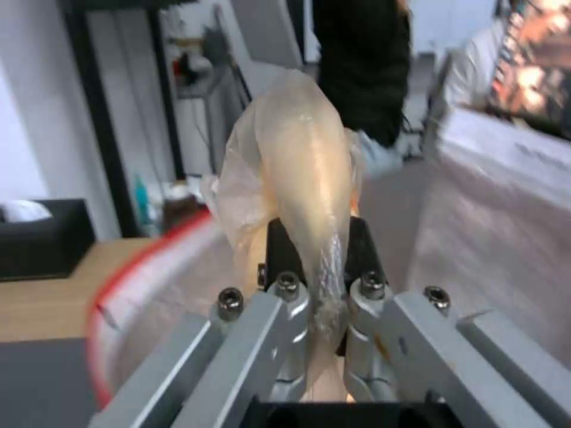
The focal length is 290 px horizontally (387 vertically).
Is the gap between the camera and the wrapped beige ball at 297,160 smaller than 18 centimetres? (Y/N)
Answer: Y.
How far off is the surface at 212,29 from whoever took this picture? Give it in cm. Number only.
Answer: 229.0
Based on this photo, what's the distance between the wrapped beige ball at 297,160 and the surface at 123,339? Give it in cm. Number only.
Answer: 17.0
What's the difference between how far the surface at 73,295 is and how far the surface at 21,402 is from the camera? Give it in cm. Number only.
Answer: 15.9
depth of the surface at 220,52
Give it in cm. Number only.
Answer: 230.3
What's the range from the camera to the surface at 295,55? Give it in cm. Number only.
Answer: 148.3
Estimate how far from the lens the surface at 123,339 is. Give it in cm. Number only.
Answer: 20.4
